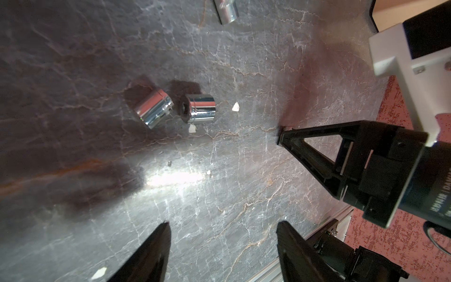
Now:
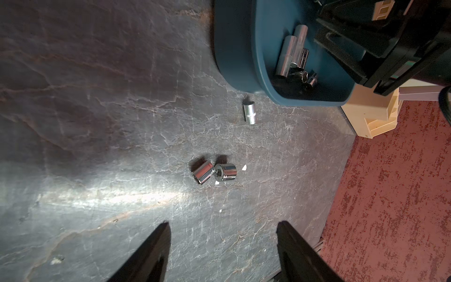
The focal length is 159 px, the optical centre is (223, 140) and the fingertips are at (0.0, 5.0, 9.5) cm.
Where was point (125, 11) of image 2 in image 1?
out of view
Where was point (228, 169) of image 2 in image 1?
[199, 101]
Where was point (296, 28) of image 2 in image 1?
out of view
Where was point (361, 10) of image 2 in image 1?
out of view
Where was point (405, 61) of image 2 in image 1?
out of view
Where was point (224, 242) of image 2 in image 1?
[225, 213]
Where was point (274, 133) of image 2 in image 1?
[276, 53]
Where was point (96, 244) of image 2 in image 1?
out of view
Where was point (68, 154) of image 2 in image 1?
out of view
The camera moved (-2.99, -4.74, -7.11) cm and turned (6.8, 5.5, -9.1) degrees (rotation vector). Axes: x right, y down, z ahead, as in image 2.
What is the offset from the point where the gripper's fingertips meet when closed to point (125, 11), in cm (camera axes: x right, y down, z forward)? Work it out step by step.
In image 1: out of view, so can't triangulate
Depth by eye ≈ 10.6 cm
Right of the camera ≈ -6.6 cm
Down from the camera ≈ -8.1 cm
From the fingertips = (right, down, depth) - fingertips = (-6.6, -8.1, 10.6) - (0.0, 5.0, 9.5) = (-6.6, -13.1, 1.1) cm
If I closed now, would that point be between the fingertips? no
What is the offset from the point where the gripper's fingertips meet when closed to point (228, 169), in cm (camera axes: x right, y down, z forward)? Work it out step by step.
In image 1: (199, 101)
Lens distortion: small
Without the rotation = (199, 101) rotated by (-6.8, -5.5, 9.1) degrees = (189, 116)
Shift in y = 116 - 169 = -53 px
Pixels from centre = 116 - 140 = -24 px
Depth = (focal length × move down - pixels from centre × move ahead) / shift = (159 × (-4.74) - (-24) × (-7.11)) / (-53) = (-753.66 - 170.64) / (-53) = -924.3 / (-53) = 17.4 cm
Right of the camera ≈ 0.6 cm
Down from the camera ≈ 3.0 cm
From the fingertips = (right, down, depth) - fingertips = (0.6, 3.0, 17.4) - (0.0, 5.0, 9.5) = (0.6, -2.0, 7.9) cm
If I closed now, would that point be between the fingertips? no
